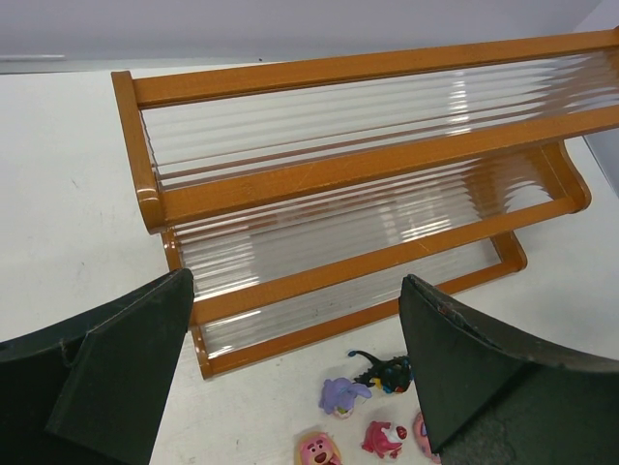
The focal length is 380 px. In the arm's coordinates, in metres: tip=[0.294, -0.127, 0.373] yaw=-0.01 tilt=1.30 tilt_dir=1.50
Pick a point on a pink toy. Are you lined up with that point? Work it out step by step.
Pink toy: at (385, 438)
Spot straight below the gripper: (243, 361)
Offset right in the image ≈ 0.163 m
Offset up in the image ≈ -0.079 m
Image right, in the arm's axes = (cos(yaw), sin(yaw)) = (cos(-0.01), sin(-0.01)) = (1.000, -0.010)
Image up, in the arm's axes = (-sin(yaw), cos(yaw)) = (0.010, 1.000)
Move = offset right × image right + offset up × image up = 0.163 × (1.000, -0.010) + (-0.079) × (0.010, 1.000) = (0.162, -0.081) m
Target = tip + move = (0.294, -0.127) + (0.162, -0.081) = (0.456, -0.208) m
Length of the move = √(0.162² + (-0.081)²) = 0.181 m
Lined up (within 0.02 m)? 0.181 ≥ 0.02, so no
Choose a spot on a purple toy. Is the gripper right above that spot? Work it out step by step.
Purple toy: at (340, 392)
Spot straight below the gripper: (243, 361)
Offset right in the image ≈ 0.109 m
Offset up in the image ≈ -0.033 m
Image right, in the arm's axes = (cos(yaw), sin(yaw)) = (cos(-0.01), sin(-0.01)) = (1.000, -0.010)
Image up, in the arm's axes = (-sin(yaw), cos(yaw)) = (0.010, 1.000)
Move = offset right × image right + offset up × image up = 0.109 × (1.000, -0.010) + (-0.033) × (0.010, 1.000) = (0.109, -0.034) m
Target = tip + move = (0.294, -0.127) + (0.109, -0.034) = (0.403, -0.161) m
Length of the move = √(0.109² + (-0.034)²) = 0.114 m
Lined up (within 0.02 m)? 0.114 ≥ 0.02, so no
